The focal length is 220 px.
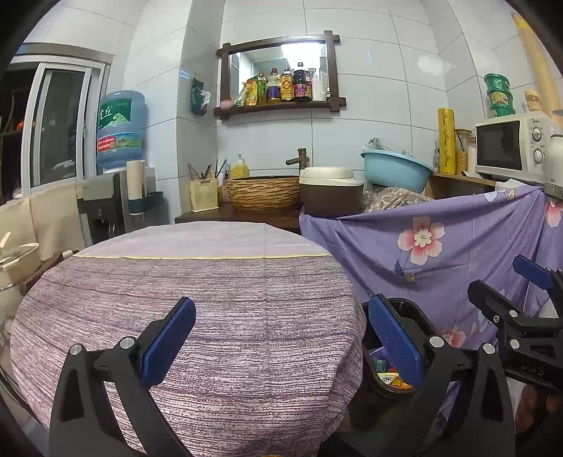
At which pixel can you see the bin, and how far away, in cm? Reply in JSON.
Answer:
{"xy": [405, 309], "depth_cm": 51.7}

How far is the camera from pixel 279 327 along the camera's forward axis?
0.854 feet

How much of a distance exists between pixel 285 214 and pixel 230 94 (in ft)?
2.97

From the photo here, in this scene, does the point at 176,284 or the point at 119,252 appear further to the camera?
the point at 119,252

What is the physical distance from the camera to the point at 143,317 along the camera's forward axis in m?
0.26

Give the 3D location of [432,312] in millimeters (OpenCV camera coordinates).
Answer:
(482, 247, 541)

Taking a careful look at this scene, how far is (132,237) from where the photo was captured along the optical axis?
1.948ft

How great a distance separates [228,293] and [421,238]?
58.8 cm

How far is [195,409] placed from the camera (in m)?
0.14

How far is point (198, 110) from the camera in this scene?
0.93 meters

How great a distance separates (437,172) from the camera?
2.927 feet

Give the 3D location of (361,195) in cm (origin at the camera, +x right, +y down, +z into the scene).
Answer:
(29.9, -15.3, 77.6)

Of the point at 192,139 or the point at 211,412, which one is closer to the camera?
the point at 211,412

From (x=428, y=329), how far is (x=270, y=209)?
0.71 meters

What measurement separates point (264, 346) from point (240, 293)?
0.13 metres

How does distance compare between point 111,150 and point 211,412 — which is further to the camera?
point 111,150

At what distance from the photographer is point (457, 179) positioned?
717 millimetres

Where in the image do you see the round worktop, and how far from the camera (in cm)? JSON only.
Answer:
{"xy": [197, 281], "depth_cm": 36.8}

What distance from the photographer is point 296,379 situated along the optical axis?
180 mm
